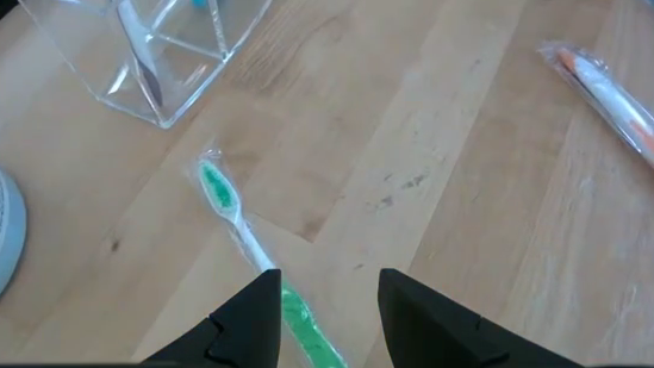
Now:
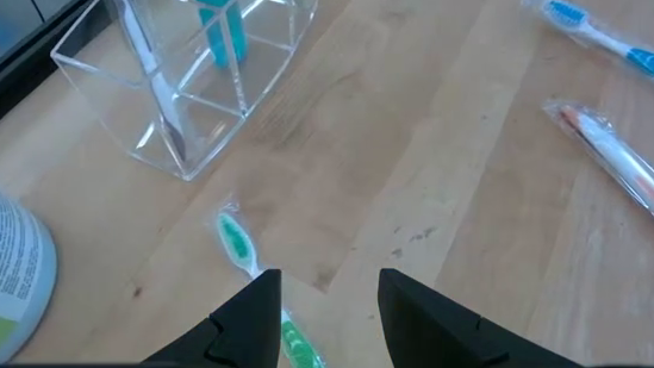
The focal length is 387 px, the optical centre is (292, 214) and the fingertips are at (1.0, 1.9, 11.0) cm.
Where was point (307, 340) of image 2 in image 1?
[295, 290]
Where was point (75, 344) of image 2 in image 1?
[52, 303]
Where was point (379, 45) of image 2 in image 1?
out of view
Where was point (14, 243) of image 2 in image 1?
out of view
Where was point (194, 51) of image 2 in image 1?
out of view
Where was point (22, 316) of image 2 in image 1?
out of view
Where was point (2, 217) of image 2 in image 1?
out of view
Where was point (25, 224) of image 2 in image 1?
out of view
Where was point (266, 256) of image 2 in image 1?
[251, 205]
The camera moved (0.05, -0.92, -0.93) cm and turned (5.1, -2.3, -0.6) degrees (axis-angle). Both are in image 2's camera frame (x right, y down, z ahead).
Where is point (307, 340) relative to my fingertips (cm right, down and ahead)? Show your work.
Match in image 1: (295, 290)
Lens distortion: small
With the camera's turn undone = (295, 290) rotated by (-5.1, 2.3, 0.6) degrees = (310, 327)
Shift in y = 327 - 340 = -13 px
Pixels from centre = 327 - 214 = 113 px
Depth = (focal length × move down - pixels from centre × move ahead) / shift = (387 × (-0.92) - 113 × (-0.93)) / (-13) = (-356.04 - (-105.09)) / (-13) = -250.95 / (-13) = 19.3 cm
Right of the camera = (x - centre x) × depth / focal length = (307 - 292) × 19.3 / 387 = 0.7 cm
Down from the camera = (y - centre y) × depth / focal length = (340 - 214) × 19.3 / 387 = 6.3 cm
From the fingertips = (right, down, depth) - fingertips = (0.7, 6.3, 19.3) - (1.0, 1.9, 11.0) = (-0.3, 4.4, 8.3) cm
Would closing now pinch that exact spot? no
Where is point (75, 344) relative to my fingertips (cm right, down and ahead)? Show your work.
Match in image 1: (52, 303)
Lens distortion: small, but the point shifts too little to triangulate reliably
Depth by eye ≈ 18.8 cm
Right of the camera ≈ -10.7 cm
Down from the camera ≈ 6.4 cm
From the fingertips = (right, down, depth) - fingertips = (-10.7, 6.4, 18.8) - (1.0, 1.9, 11.0) = (-11.7, 4.5, 7.8) cm
Would closing now pinch that exact spot? no
